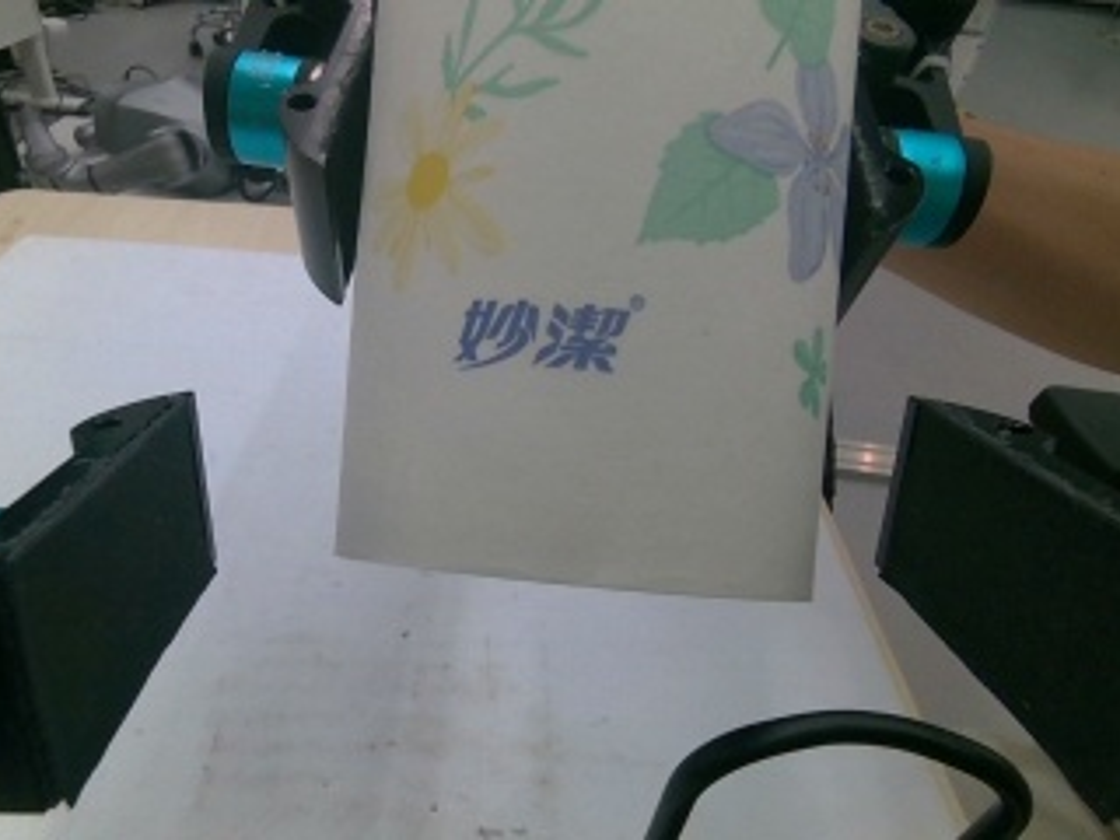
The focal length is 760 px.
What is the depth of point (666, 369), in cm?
9.1
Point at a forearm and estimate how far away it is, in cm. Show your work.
Pixel: (1079, 264)
Edge pixels: (1046, 349), (1093, 151)
Apparent size = √((1093 - 1046)² + (349 - 151)²) = 204 px
Real size ≈ 6.7 cm
Distance from the camera = focal length × real size / apparent size = 760 × 6.7 / 204 = 25.0 cm
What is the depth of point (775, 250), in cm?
9.2
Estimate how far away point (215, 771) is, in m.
0.26
